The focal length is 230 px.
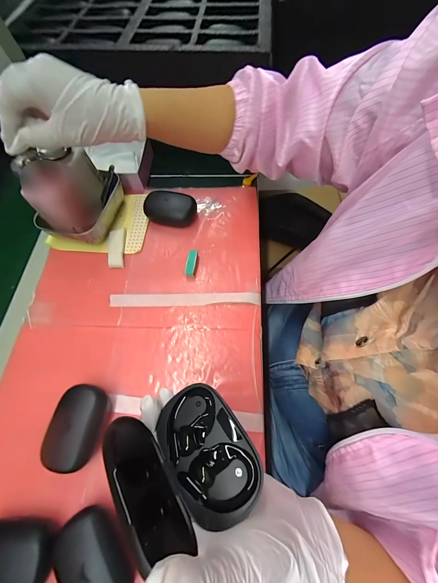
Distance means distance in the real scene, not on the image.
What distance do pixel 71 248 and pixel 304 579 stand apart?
0.453m

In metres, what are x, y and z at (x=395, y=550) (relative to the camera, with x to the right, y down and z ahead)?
(0.138, 0.203, 0.184)

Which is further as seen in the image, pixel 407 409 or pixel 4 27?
pixel 4 27

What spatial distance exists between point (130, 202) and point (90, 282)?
0.161m

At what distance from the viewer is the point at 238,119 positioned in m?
0.272

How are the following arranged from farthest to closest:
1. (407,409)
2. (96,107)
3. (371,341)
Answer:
1. (96,107)
2. (371,341)
3. (407,409)

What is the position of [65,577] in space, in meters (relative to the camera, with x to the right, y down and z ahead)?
(-0.138, 0.258, 0.212)

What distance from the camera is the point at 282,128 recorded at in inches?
11.06

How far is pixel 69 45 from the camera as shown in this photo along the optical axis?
0.337 m

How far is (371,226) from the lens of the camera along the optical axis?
8.06 inches

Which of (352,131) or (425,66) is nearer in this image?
(425,66)

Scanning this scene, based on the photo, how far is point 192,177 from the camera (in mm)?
462

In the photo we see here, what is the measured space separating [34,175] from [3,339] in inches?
8.85

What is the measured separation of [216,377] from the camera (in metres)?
0.301

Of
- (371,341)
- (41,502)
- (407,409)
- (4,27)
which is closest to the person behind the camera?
(407,409)

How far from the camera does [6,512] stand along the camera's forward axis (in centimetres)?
24.5

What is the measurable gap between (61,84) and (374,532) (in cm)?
49.6

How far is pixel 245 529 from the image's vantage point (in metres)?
0.141

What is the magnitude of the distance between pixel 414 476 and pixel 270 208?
21.94 inches

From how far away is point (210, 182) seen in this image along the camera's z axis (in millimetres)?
463

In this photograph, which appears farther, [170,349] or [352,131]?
[170,349]

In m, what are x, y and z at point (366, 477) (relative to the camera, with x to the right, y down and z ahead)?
(0.117, 0.147, 0.186)

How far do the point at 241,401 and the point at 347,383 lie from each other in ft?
0.436
